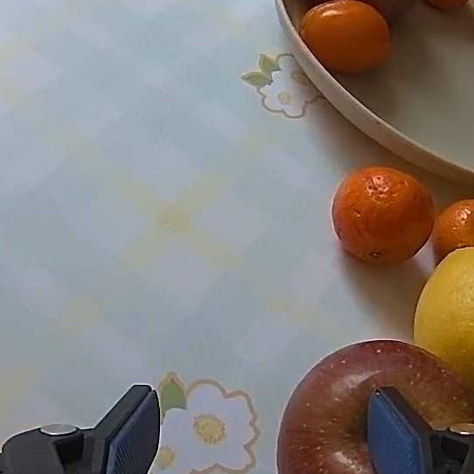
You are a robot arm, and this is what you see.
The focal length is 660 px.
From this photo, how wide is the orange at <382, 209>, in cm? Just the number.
3.8
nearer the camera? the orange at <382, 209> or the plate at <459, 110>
orange
